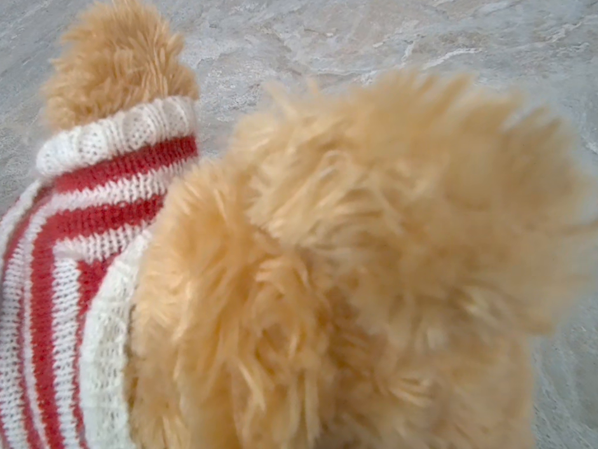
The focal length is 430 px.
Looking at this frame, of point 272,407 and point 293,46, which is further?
point 293,46

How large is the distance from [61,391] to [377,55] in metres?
0.415

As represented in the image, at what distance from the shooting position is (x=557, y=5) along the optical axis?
463mm

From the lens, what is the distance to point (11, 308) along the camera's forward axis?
0.385ft

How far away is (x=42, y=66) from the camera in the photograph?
1.574 feet

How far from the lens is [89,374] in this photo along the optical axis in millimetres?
104

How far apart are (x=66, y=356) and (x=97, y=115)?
6.3 centimetres

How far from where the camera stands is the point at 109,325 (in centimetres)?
10.2

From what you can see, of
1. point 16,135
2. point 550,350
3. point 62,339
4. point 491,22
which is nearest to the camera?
point 62,339

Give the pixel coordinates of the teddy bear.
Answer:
[350, 282]

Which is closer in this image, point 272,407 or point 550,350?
point 272,407

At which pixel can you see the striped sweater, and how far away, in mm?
[53,316], 112 mm

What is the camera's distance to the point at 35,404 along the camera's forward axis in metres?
0.110

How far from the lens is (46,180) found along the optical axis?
126 millimetres

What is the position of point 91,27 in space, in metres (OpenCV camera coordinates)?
(-0.064, -0.056, 0.120)

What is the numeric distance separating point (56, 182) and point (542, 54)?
44.7cm

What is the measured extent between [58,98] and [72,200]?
1.16 inches

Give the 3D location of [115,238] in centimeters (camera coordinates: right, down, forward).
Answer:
(-5.1, 0.4, 11.3)

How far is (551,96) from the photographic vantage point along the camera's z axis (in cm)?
39.7
